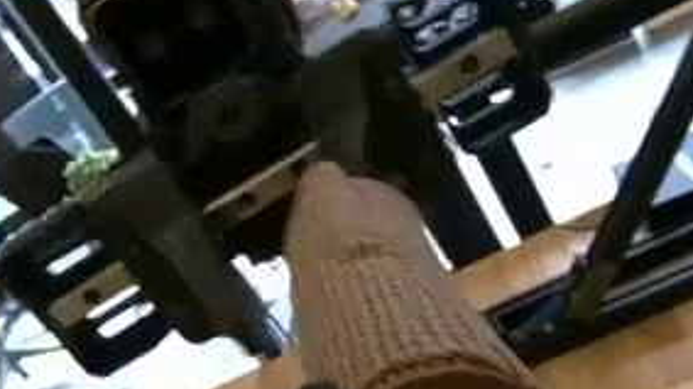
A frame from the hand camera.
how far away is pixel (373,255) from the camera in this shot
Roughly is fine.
~0.14 meters

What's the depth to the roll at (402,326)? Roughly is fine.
~0.11 meters

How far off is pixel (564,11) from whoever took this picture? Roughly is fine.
~0.88 meters

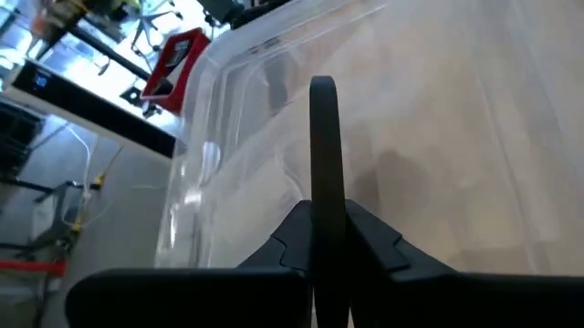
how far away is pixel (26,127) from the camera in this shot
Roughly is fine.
~3.78 meters

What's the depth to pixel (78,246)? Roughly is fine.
~2.28 meters

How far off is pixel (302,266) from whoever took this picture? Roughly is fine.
~0.06 meters

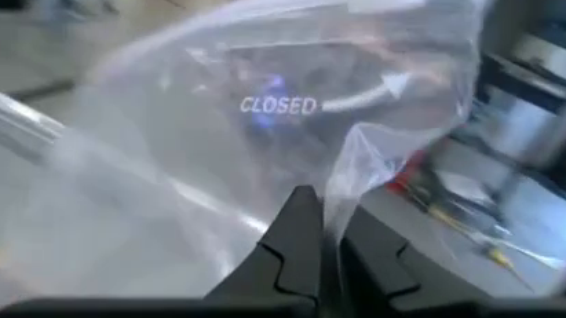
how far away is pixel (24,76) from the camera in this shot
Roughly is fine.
~2.15 meters

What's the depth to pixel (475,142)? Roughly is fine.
~3.84 meters

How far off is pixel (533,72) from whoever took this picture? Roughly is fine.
~2.92 meters

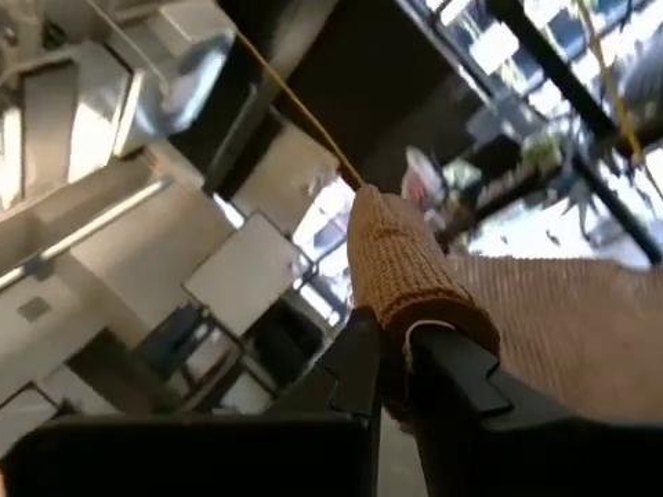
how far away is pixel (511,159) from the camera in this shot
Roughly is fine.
~2.09 meters

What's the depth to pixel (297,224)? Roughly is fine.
~4.79 meters

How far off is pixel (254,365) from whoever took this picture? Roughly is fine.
~3.59 meters

